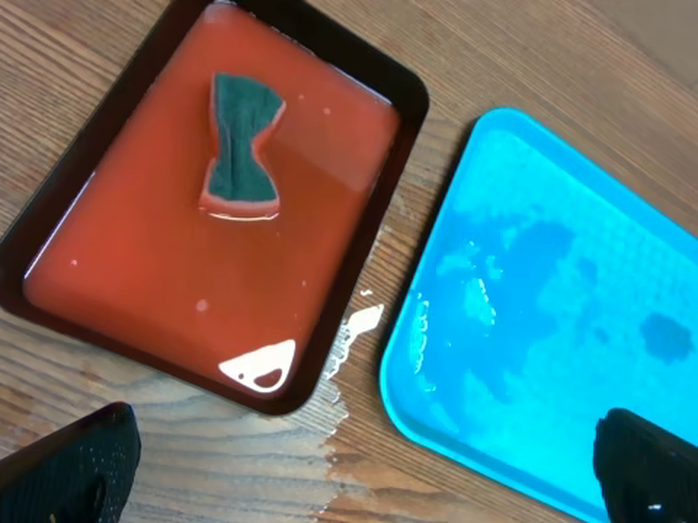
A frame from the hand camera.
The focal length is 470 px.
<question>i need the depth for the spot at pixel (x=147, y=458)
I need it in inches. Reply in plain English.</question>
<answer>The camera is 11.2 inches from the spot at pixel (x=147, y=458).</answer>
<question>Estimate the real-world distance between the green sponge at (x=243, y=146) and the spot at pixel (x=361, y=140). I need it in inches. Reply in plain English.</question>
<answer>4.0 inches or so.</answer>
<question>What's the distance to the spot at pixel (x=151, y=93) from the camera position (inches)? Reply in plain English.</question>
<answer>Its depth is about 12.6 inches.</answer>
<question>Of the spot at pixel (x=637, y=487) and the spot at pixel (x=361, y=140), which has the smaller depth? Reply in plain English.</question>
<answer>The spot at pixel (x=637, y=487), it seems.</answer>
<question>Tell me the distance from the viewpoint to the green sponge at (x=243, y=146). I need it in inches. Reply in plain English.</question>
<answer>I'd say 12.2 inches.</answer>
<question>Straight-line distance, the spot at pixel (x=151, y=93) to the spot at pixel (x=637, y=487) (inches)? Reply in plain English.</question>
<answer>Straight line: 13.3 inches.</answer>
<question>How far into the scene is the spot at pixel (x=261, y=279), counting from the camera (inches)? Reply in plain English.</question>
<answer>I'd say 12.8 inches.</answer>
